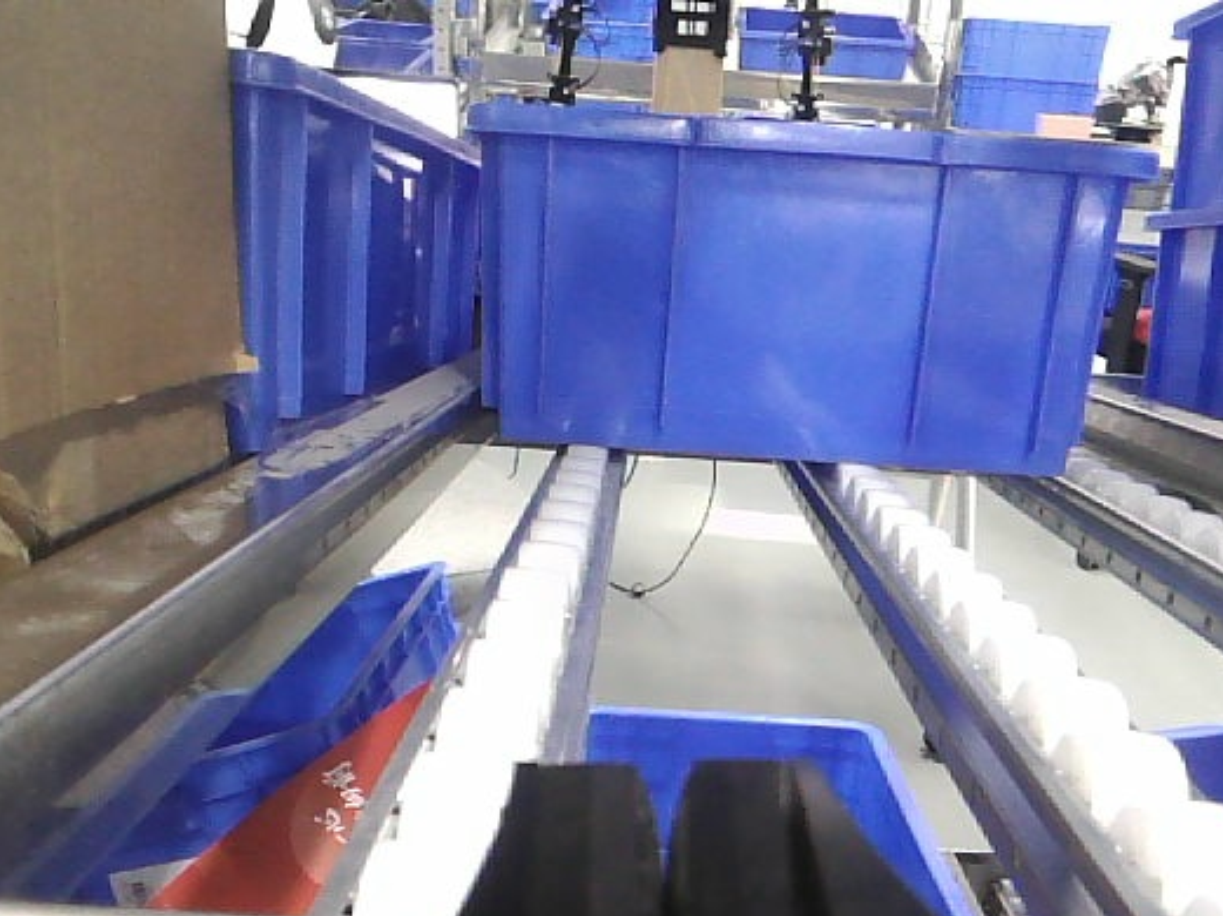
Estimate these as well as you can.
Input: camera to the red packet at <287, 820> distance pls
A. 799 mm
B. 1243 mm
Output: A. 799 mm
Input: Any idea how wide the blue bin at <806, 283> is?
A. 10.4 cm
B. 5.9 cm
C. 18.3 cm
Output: C. 18.3 cm
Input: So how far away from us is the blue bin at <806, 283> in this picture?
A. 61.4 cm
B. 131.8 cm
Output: A. 61.4 cm
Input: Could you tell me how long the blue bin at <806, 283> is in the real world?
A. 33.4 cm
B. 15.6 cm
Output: A. 33.4 cm
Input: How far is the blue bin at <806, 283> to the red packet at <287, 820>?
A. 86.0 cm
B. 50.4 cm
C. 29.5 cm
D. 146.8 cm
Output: B. 50.4 cm
